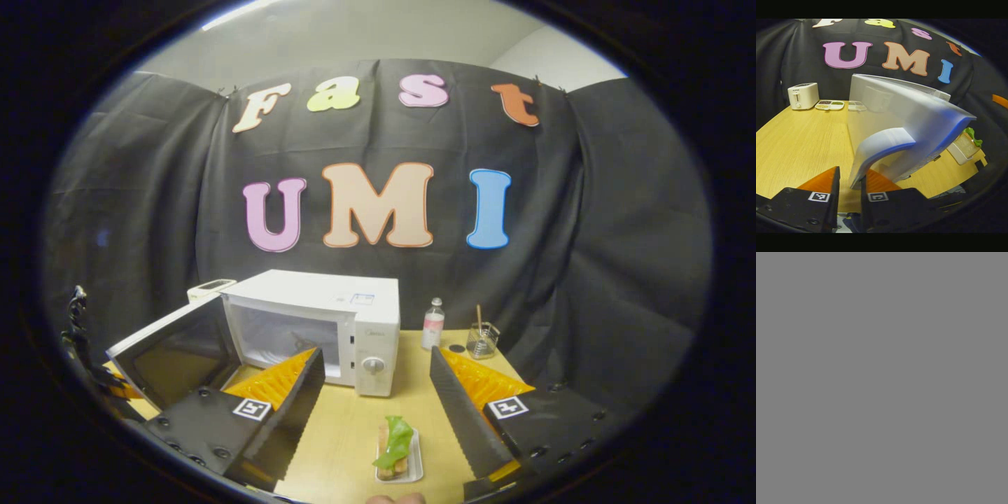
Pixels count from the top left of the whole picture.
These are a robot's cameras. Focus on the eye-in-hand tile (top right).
farther from viewpoint the surface at (869, 201) vs the surface at (864, 167):
The surface at (864, 167)
the glossy white microwave door at (906, 115) z-depth:
0.10 meters
d(the surface at (767, 65), the glossy white microwave door at (906, 115)):
0.82 meters
spatial distance the surface at (839, 104) to the surface at (757, 140):
0.49 meters
